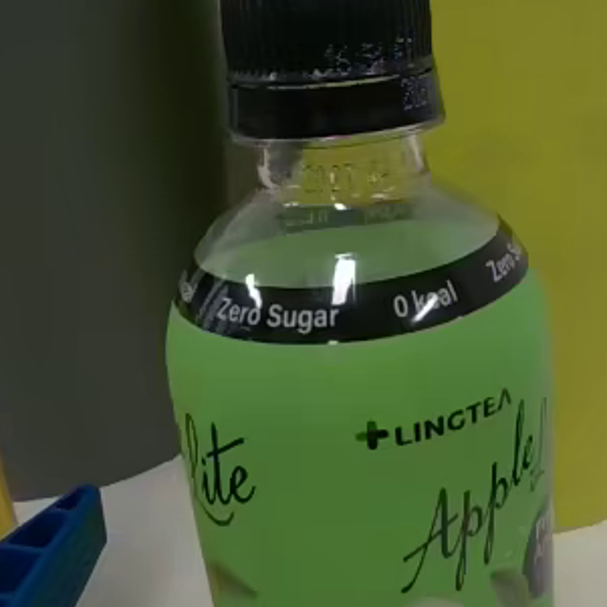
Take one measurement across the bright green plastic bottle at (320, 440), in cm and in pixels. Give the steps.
Actual span ≈ 5.7 cm
Opposite edges: (180, 441), (549, 439)
Span in pixels = √((549 − 180)² + (441 − 439)²) = 369 px
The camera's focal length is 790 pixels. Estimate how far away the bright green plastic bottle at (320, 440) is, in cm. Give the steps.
Distance from the camera = focal length × actual span / span in pixels = 790 × 5.7 / 369 = 12.2 cm
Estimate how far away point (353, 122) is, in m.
0.106
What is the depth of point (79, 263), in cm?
31.4
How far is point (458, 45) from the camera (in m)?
0.220
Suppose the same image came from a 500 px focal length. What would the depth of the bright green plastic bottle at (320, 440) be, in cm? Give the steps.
Distance from the camera = focal length × actual span / span in pixels = 500 × 5.7 / 369 = 7.7 cm
